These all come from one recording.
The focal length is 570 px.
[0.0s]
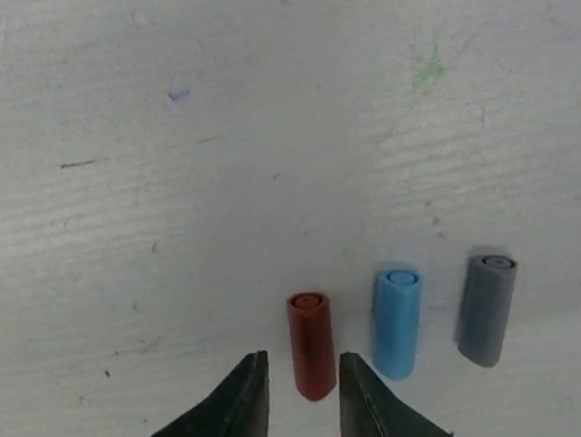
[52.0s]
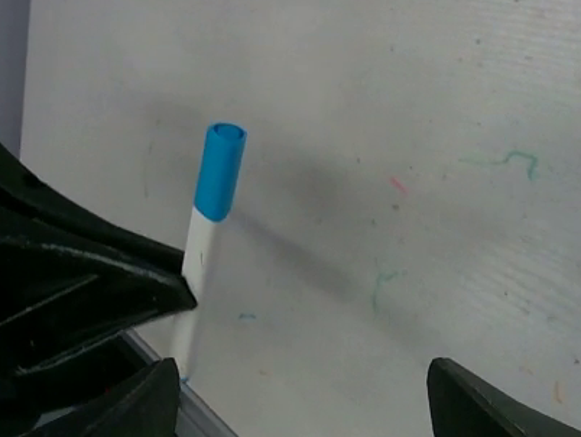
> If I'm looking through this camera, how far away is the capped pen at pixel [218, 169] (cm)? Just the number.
17.6
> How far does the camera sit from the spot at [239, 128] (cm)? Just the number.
17.6
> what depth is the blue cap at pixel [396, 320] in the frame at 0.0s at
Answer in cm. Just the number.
15.6
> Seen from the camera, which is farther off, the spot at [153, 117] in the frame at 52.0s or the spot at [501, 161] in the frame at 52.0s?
spot at [153, 117] in the frame at 52.0s
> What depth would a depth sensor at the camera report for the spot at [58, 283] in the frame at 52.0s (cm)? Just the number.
21.1
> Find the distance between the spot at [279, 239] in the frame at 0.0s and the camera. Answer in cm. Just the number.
15.8
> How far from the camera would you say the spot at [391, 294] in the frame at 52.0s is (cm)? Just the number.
27.6
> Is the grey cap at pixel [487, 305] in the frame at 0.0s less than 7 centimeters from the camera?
No.
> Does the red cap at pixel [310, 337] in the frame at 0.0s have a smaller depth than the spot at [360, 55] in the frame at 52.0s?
Yes.
